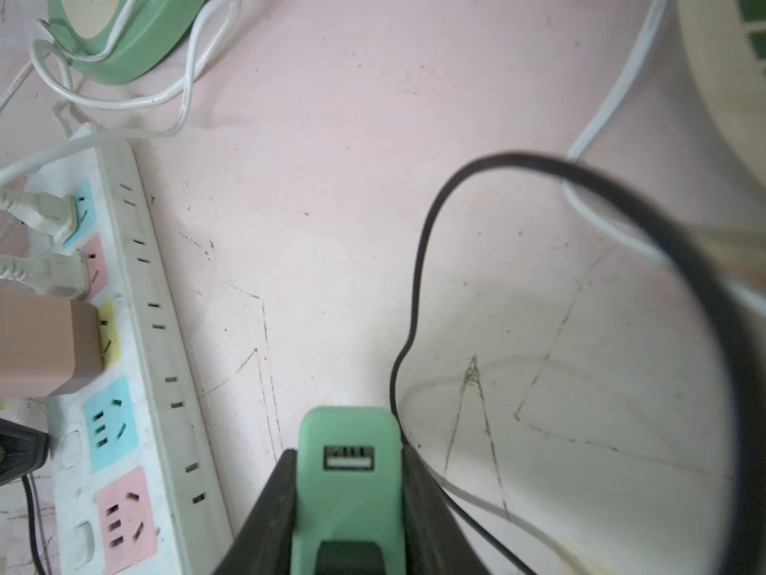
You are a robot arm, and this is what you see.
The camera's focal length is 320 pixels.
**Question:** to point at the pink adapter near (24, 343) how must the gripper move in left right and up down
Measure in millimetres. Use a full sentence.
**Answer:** To line the gripper up with the pink adapter near (24, 343), it should move 142 mm to the left and 3 mm up.

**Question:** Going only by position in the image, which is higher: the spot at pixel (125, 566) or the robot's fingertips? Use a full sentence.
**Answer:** In the image, the robot's fingertips appear higher than the spot at pixel (125, 566).

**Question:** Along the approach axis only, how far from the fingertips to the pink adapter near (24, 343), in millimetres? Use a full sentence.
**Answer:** Moving straight along its axis, the tool tip reaches the level of the pink adapter near (24, 343) after 52 mm.

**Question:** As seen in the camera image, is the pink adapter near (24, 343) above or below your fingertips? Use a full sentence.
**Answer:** The pink adapter near (24, 343) appears above the fingertips in the camera image.

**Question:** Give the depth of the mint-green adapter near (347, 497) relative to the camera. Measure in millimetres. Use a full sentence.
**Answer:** The mint-green adapter near (347, 497) appears at a camera distance of 78 mm.

